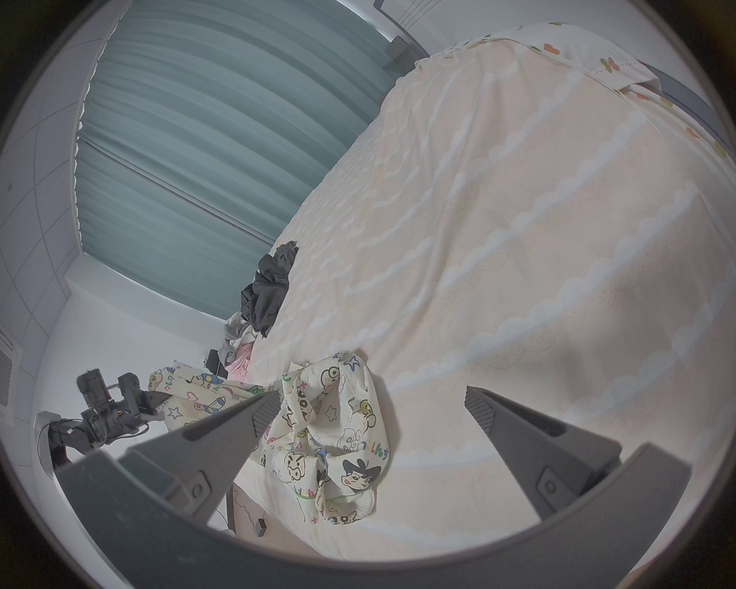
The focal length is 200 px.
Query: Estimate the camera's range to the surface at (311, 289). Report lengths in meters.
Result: 0.463m.
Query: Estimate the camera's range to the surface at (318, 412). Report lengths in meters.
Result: 0.241m.
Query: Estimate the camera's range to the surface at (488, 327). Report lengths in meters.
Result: 0.147m.
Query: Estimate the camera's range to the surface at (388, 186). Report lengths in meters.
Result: 0.360m.
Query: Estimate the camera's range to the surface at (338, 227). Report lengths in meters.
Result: 0.496m.
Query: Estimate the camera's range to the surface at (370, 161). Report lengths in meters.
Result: 0.538m.
